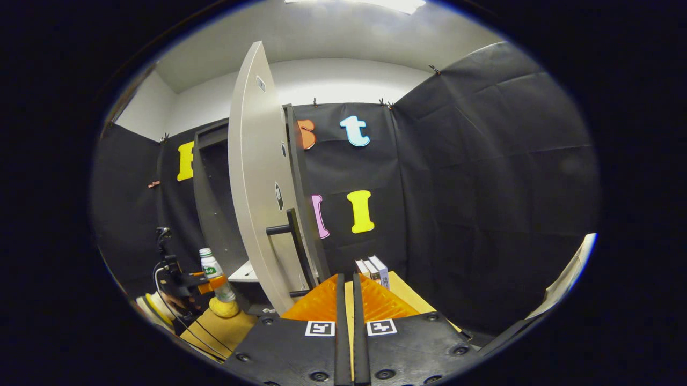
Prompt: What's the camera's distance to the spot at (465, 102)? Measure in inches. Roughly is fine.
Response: 20 inches

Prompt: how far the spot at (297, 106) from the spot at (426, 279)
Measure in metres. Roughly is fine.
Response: 1.49 metres

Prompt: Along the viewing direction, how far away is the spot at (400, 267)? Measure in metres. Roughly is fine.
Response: 0.99 metres

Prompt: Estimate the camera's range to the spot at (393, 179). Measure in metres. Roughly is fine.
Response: 1.00 metres

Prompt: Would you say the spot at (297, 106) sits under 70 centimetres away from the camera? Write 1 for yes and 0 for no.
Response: 0

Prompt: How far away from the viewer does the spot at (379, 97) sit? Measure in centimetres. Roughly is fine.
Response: 113 centimetres

